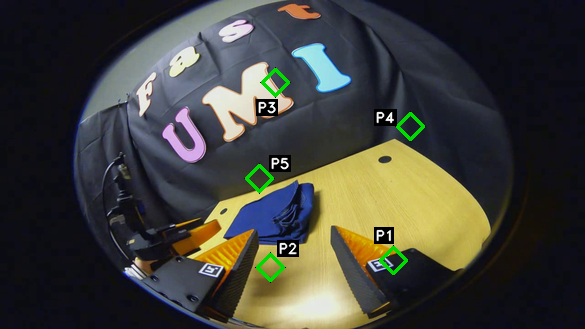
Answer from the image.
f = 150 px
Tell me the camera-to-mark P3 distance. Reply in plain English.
Measured from the camera, mark P3 is 528 mm away.
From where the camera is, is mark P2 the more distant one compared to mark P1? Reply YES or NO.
YES
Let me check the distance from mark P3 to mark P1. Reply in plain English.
Straight-line distance, mark P3 to mark P1: 692 mm.
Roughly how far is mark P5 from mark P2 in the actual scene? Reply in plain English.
The distance of mark P5 from mark P2 is about 499 mm.
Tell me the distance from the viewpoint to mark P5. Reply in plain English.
The depth of mark P5 is 736 mm.
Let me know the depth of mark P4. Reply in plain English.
Mark P4 is at a depth of 592 mm.
